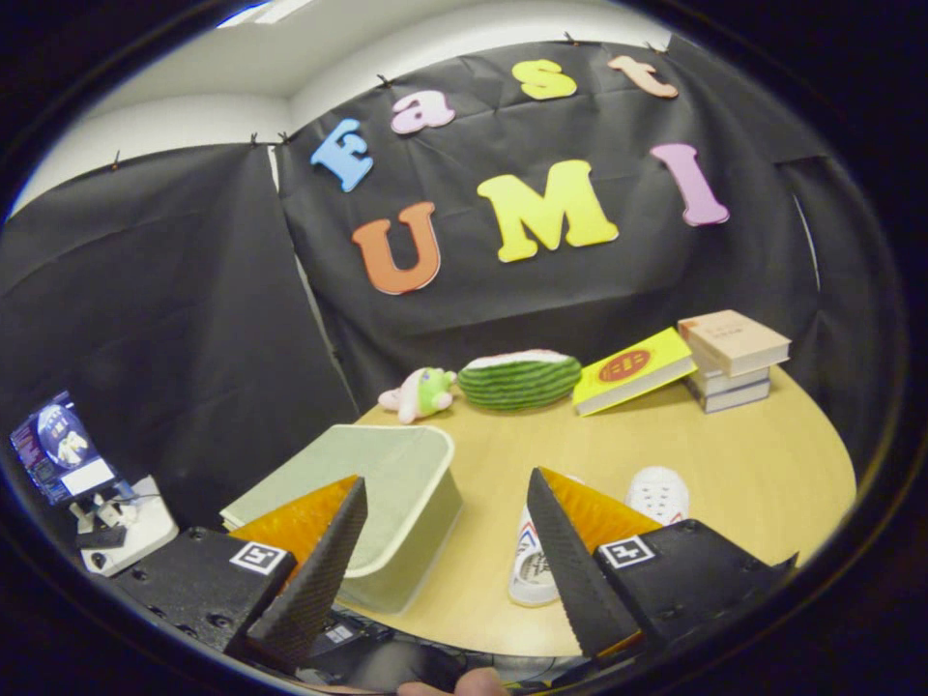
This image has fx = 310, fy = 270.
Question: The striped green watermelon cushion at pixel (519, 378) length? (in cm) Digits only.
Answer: 28.4

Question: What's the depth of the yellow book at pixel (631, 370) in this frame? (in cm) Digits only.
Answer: 56.5

